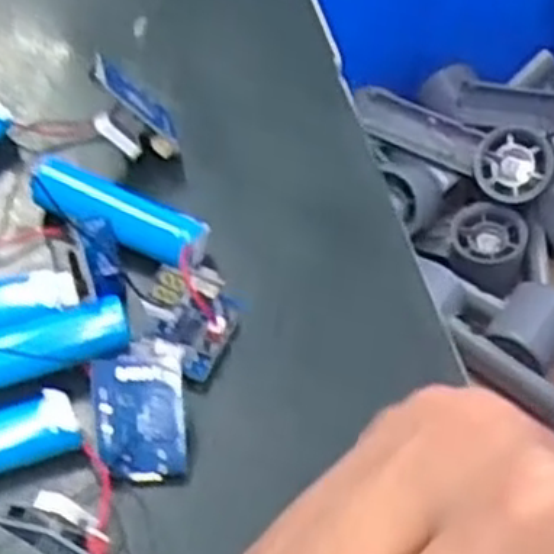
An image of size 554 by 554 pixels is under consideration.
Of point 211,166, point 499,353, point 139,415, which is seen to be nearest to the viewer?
point 139,415

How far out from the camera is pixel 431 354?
0.905 feet

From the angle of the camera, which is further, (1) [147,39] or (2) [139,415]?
(1) [147,39]

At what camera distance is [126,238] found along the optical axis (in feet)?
0.939

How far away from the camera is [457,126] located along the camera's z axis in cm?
78.8

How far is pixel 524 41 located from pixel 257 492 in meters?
0.770

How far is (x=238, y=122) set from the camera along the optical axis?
321 millimetres

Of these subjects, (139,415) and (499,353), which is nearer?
(139,415)

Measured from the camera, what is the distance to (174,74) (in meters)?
0.332

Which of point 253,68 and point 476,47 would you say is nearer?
point 253,68

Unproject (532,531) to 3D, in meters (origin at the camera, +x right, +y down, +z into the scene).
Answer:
(0.040, 0.040, 0.154)

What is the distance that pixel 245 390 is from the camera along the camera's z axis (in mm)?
272

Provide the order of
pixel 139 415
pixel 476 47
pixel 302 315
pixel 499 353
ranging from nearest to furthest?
pixel 139 415, pixel 302 315, pixel 499 353, pixel 476 47

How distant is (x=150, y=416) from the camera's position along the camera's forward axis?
251 millimetres

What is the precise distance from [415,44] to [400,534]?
0.838 m

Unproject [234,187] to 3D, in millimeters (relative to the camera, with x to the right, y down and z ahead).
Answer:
(-13, -27, 308)

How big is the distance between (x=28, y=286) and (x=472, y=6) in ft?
2.370

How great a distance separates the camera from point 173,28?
1.118 ft

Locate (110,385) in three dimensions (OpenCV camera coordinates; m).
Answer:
(-0.041, 0.027, 0.248)

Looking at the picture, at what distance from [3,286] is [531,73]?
2.075ft

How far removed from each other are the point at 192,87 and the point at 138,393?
119 millimetres

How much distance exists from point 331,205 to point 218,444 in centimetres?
7.8

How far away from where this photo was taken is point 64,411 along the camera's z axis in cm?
24.9
